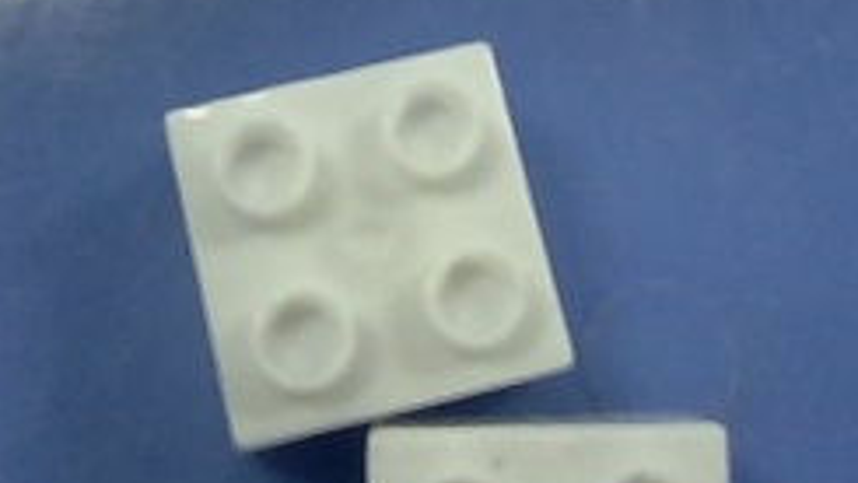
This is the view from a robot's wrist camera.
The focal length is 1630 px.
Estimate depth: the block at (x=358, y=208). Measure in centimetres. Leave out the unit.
15.2
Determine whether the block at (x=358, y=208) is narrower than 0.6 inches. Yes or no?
No
